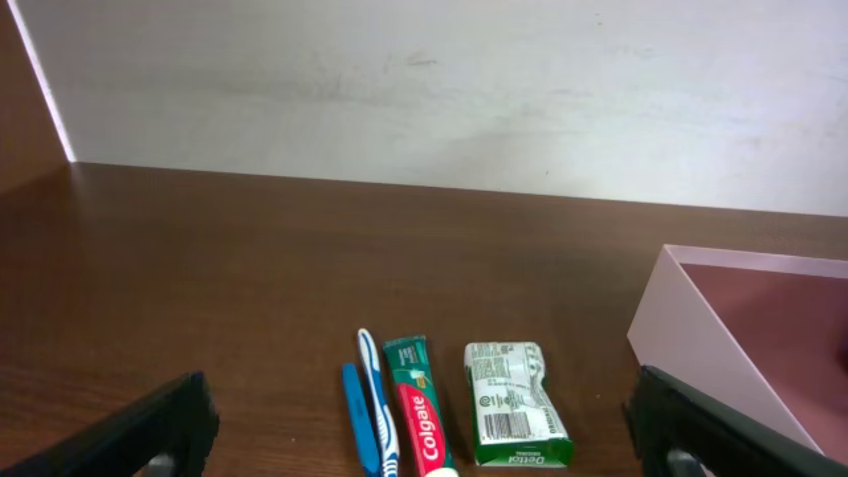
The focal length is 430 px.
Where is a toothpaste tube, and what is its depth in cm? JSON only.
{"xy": [404, 350], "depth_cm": 32.7}
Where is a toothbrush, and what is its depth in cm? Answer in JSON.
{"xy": [387, 432], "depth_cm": 26.3}
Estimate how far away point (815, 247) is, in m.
0.53
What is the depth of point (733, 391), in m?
0.23
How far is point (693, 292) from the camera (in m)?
0.28
